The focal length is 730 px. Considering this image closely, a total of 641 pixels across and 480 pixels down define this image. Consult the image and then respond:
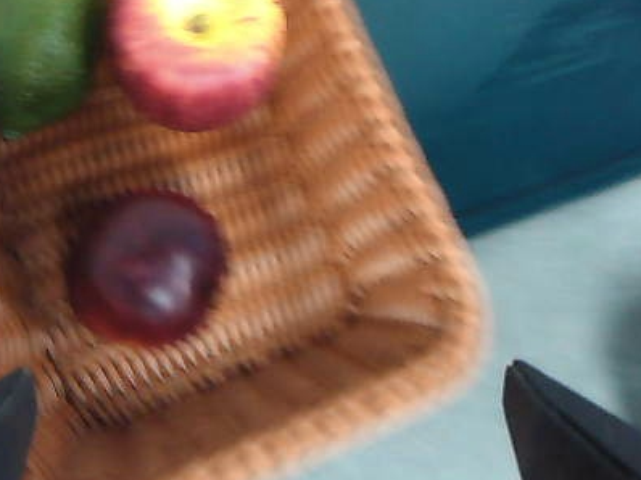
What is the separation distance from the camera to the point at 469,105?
14.75 inches

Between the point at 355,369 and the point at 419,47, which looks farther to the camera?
the point at 419,47

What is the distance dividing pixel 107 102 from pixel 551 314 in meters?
0.232

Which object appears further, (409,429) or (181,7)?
(409,429)

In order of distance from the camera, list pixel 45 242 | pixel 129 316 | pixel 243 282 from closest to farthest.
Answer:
pixel 129 316 → pixel 45 242 → pixel 243 282

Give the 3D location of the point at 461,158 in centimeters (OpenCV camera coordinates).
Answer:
(7.0, -4.1, 36.6)

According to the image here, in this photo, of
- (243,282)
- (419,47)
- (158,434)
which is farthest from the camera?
(419,47)

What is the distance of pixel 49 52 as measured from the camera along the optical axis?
26.9 centimetres

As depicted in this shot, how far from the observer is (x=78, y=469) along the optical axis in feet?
0.871

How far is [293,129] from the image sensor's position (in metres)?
0.331

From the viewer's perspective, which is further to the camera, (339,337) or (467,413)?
(467,413)

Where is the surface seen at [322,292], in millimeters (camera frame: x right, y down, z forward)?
(1, 23, 329)

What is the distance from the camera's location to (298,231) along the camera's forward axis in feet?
1.088

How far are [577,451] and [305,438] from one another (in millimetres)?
168

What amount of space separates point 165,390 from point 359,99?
0.475 feet

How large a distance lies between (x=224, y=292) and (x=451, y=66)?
167mm

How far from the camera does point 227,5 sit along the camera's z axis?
273mm

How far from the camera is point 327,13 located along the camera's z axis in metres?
0.298

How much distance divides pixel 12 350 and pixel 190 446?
0.258 ft

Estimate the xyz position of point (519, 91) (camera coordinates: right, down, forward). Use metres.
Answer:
(0.102, -0.077, 0.383)

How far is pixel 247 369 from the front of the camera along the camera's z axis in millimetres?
314

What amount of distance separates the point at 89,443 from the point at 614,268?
261 mm

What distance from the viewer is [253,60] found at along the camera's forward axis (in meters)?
0.274
